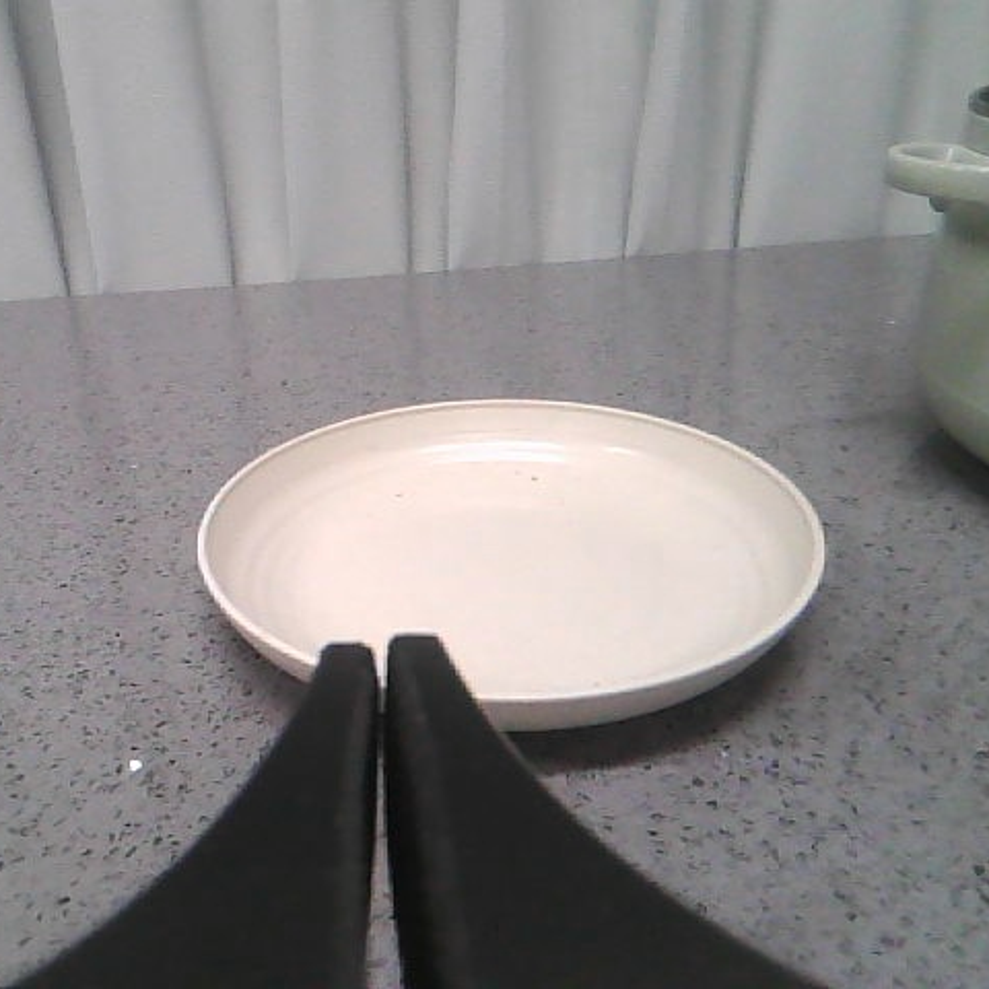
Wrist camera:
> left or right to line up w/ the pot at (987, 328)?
right
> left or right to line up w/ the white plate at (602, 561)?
right
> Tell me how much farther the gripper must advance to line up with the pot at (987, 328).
0.240 meters
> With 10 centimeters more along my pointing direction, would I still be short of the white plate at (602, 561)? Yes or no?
yes
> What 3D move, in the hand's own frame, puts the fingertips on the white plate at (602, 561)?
0.081 meters to the right, 0.089 meters down and 0.205 meters forward
